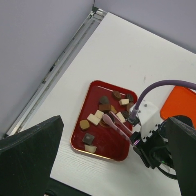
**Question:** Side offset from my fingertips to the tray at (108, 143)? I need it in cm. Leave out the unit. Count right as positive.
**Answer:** -3.3

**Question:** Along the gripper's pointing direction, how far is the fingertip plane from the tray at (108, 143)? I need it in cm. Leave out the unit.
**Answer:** 14.8

